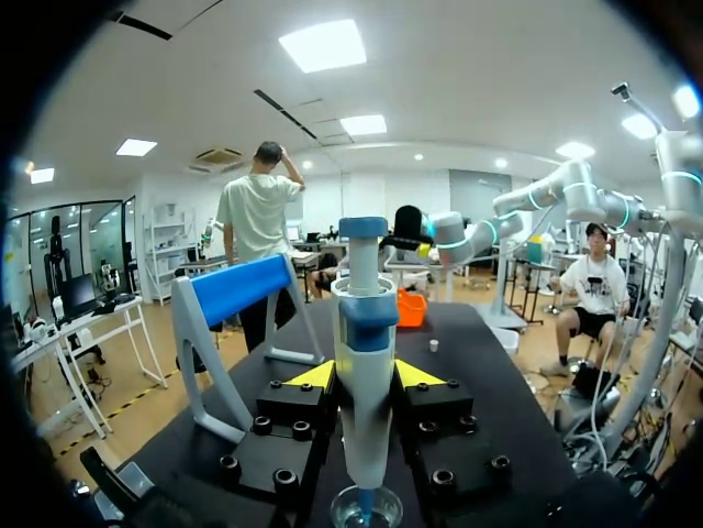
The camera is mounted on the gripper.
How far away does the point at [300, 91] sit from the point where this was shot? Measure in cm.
About 187 cm from the camera.
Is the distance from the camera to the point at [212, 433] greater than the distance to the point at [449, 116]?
no
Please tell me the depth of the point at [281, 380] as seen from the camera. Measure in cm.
It's 46 cm away.
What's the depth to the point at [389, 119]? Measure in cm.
276 cm, roughly.
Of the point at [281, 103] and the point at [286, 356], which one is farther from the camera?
That's the point at [281, 103].
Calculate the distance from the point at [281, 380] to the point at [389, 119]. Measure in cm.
It comes to 340 cm.
